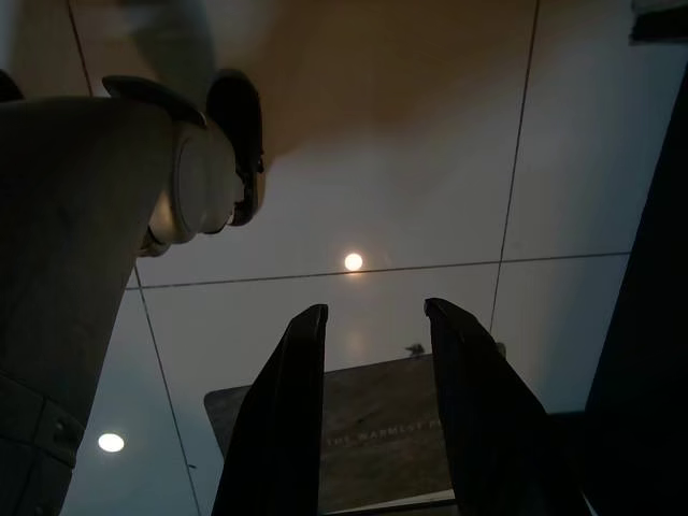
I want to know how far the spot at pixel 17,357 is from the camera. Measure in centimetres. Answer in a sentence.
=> The depth of the spot at pixel 17,357 is 9.6 centimetres.
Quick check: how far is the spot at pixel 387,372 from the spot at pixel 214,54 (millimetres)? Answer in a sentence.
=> The estimated distance from the spot at pixel 214,54 to the spot at pixel 387,372 is 523 millimetres.
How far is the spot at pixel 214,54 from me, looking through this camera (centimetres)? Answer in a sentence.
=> The spot at pixel 214,54 sits 49.5 centimetres from the camera.
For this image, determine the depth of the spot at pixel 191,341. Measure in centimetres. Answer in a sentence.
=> From the lens, the spot at pixel 191,341 is about 65.9 centimetres away.
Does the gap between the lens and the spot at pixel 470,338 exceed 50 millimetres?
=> yes
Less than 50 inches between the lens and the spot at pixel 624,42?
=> yes
